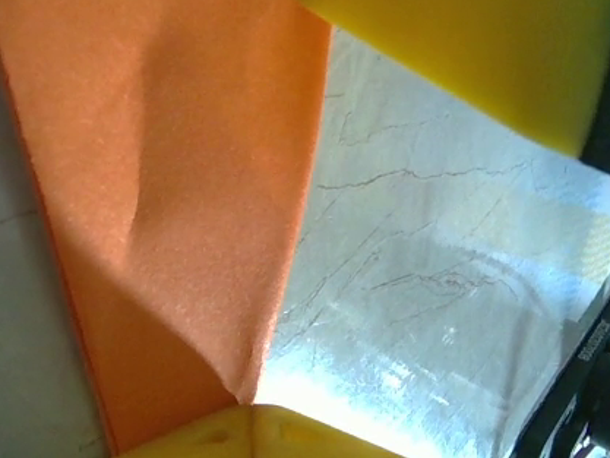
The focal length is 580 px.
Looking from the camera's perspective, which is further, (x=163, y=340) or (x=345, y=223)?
(x=345, y=223)

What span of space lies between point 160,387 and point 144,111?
36 millimetres

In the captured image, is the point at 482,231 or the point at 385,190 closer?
the point at 385,190

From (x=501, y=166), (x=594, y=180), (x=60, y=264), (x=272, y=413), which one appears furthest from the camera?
(x=594, y=180)

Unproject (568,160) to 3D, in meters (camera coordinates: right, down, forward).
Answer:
(0.090, -0.024, 0.206)

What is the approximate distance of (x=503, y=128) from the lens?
0.488ft

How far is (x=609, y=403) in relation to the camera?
345mm

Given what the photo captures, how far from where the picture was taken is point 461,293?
0.16 meters

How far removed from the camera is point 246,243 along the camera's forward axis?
0.08 meters

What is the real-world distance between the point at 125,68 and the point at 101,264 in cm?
2.1

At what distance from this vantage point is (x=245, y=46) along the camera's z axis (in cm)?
6.7

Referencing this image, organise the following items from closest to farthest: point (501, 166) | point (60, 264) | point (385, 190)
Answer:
1. point (60, 264)
2. point (385, 190)
3. point (501, 166)

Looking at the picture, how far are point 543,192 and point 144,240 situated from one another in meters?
0.16

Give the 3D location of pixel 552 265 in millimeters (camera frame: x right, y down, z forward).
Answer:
(97, 14, 236)

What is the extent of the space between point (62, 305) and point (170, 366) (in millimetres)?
19

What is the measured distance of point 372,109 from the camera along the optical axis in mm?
97

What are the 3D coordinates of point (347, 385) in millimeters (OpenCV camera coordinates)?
(9, 33, 122)

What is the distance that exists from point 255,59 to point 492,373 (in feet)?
0.58

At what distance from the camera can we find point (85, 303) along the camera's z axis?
6.1cm

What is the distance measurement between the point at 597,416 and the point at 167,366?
342 mm

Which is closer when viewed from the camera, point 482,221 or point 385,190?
point 385,190

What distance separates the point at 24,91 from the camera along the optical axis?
0.05 meters

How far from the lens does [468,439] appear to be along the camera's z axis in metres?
0.22
